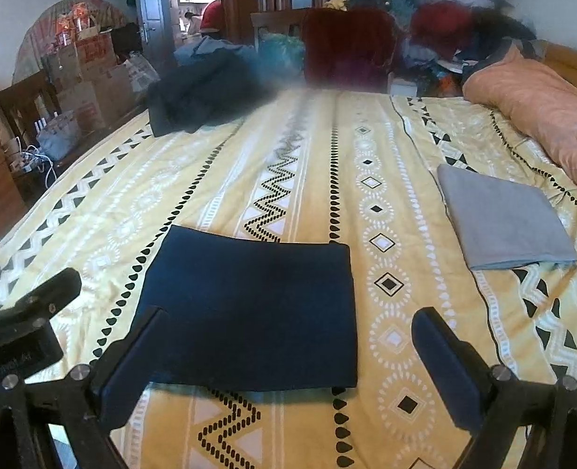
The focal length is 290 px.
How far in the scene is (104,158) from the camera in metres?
0.821

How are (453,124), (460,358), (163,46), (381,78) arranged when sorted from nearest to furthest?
(460,358) < (453,124) < (381,78) < (163,46)

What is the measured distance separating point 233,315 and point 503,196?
0.672 metres

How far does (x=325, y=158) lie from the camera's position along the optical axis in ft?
2.499

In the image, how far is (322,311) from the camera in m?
0.371

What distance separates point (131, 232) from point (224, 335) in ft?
1.155

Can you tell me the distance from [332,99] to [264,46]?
1.932 feet

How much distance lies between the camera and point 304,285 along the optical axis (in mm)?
405

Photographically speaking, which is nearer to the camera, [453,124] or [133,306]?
[133,306]

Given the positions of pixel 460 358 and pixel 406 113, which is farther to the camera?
pixel 406 113

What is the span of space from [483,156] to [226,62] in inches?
37.75

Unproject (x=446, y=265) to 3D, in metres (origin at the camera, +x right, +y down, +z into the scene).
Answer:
(0.290, 0.057, 0.475)

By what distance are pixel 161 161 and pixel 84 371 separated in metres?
0.832

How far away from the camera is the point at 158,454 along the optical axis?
24.4 centimetres

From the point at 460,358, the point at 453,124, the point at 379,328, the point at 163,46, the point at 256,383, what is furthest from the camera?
the point at 163,46

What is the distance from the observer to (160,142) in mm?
892

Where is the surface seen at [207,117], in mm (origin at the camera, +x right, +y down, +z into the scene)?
(-288, -418, 944)

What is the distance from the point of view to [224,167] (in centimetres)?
74.1

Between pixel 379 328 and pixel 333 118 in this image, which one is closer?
pixel 379 328

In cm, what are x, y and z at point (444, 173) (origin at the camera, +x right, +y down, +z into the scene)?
(40.7, -15.8, 66.7)

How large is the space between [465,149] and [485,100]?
48.7 cm

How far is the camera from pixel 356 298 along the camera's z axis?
433 mm

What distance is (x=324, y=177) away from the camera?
690 millimetres
